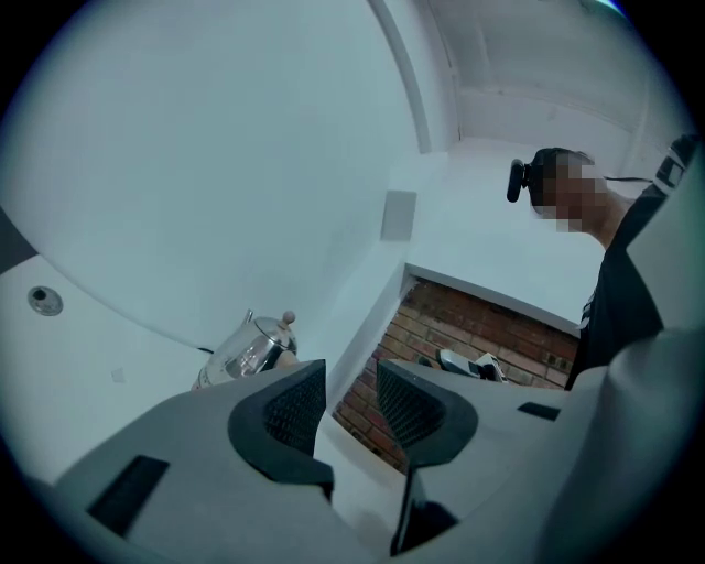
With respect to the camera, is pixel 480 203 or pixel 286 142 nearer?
pixel 286 142

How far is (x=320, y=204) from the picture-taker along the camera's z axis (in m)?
0.465

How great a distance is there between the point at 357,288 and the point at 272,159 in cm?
52.4

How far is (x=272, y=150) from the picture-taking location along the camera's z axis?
30.7 cm

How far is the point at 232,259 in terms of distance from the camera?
333 mm

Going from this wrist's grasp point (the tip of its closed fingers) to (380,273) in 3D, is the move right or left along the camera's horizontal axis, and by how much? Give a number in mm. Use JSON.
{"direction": "right", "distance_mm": 109}

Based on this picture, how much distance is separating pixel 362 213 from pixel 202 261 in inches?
21.51

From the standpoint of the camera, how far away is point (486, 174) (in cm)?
79.2

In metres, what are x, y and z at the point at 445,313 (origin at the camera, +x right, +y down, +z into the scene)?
(0.413, 0.144, 0.672)

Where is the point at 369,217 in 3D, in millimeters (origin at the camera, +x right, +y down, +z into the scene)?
(73, -264, 662)

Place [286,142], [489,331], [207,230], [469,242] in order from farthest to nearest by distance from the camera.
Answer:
[469,242]
[489,331]
[286,142]
[207,230]

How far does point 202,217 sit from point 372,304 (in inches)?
22.39

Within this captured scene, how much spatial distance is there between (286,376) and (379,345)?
2.270 ft

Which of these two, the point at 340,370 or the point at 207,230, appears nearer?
the point at 207,230

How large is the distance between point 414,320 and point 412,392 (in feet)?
2.276

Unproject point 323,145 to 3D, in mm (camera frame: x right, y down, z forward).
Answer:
(-82, -387, 396)

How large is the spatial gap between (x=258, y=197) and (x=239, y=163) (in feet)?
0.285

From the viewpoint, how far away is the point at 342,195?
1.691 feet

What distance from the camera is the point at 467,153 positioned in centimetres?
96.7

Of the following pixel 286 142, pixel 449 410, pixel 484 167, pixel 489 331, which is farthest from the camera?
pixel 484 167

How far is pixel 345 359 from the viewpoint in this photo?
1.907 ft

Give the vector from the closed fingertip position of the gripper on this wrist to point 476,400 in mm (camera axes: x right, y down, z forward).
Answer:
(46, -2, -57)

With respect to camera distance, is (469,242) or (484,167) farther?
(484,167)

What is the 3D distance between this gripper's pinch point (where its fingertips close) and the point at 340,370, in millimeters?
556

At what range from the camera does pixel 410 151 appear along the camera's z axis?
0.737m

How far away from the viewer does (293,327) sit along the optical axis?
1.752 feet

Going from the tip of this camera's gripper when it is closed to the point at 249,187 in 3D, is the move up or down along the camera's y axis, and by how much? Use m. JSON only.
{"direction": "up", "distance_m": 0.260}
